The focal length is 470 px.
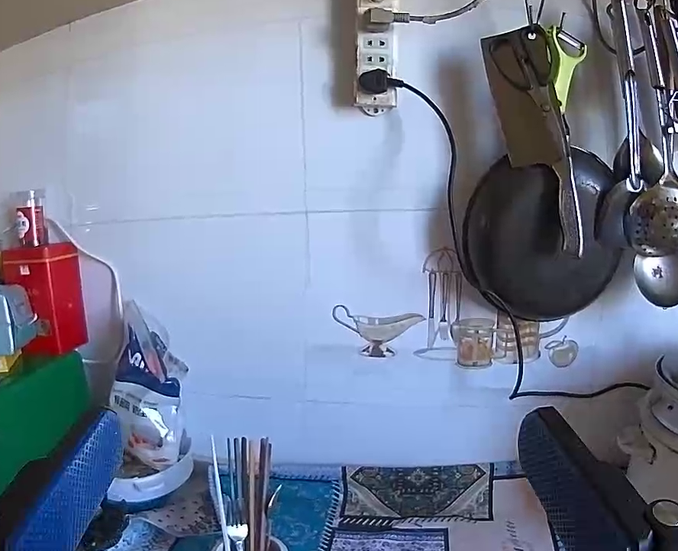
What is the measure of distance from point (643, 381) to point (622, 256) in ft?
0.687

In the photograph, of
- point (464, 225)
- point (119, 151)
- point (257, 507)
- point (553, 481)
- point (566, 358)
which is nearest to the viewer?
point (553, 481)

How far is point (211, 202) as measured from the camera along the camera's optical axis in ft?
2.275

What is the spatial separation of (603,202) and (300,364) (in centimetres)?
49.3

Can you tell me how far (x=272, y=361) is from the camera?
723mm

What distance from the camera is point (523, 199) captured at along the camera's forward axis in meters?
0.539

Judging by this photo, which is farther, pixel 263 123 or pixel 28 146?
pixel 28 146

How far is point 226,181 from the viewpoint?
2.241 ft

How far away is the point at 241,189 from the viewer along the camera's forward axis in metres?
0.682

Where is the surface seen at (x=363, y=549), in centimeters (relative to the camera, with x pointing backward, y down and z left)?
(-59.5, 39.2, -3.9)

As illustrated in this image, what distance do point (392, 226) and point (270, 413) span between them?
0.355 meters

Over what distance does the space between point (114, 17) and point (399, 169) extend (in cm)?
55.7

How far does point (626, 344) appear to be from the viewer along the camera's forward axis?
624mm

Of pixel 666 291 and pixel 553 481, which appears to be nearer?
pixel 553 481

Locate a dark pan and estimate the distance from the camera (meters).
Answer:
(541, 234), 0.545 meters

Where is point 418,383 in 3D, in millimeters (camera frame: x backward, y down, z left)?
(-690, 161, -120)

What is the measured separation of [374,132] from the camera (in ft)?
2.083

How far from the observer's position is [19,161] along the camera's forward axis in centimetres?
74.4
